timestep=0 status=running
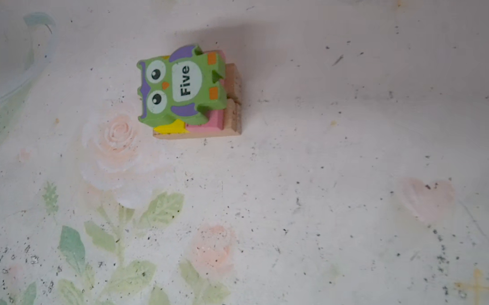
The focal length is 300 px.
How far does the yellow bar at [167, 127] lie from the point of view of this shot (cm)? 24.8 centimetres
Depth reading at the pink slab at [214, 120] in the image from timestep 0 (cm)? 23.8 centimetres
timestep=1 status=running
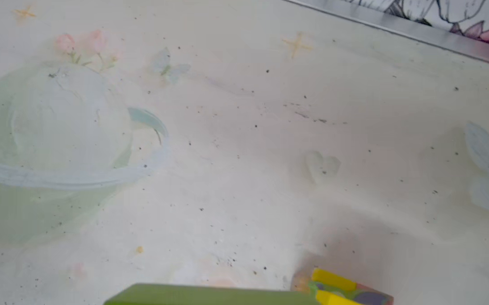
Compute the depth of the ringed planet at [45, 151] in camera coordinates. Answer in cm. 29.9 centimetres
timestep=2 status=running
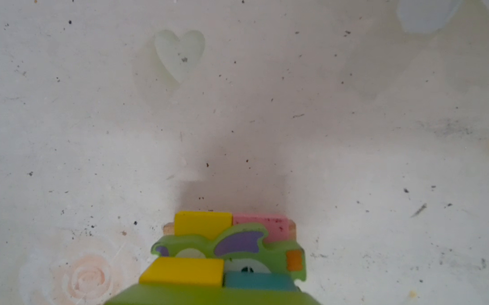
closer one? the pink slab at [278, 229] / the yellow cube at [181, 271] The yellow cube
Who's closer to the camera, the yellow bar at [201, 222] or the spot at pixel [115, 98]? The yellow bar at [201, 222]
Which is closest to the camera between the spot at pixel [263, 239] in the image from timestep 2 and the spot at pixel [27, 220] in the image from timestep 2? The spot at pixel [263, 239] in the image from timestep 2
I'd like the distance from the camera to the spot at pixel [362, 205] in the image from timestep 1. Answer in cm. 30.2 centimetres
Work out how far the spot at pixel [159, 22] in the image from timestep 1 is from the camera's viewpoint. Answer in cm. 35.8 centimetres
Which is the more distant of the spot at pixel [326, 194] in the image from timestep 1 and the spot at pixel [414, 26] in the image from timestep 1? The spot at pixel [414, 26] in the image from timestep 1
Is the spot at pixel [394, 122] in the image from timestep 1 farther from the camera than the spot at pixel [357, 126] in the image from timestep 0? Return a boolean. True
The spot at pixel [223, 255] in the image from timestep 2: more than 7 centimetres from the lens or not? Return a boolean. True
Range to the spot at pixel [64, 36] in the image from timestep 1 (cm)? 34.6 centimetres
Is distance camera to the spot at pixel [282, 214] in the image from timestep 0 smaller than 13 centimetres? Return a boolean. False
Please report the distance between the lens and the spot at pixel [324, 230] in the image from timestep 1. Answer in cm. 29.1 centimetres
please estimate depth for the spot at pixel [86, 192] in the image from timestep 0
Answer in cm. 30.8 centimetres
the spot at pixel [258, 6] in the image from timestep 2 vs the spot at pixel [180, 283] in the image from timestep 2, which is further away The spot at pixel [258, 6] in the image from timestep 2
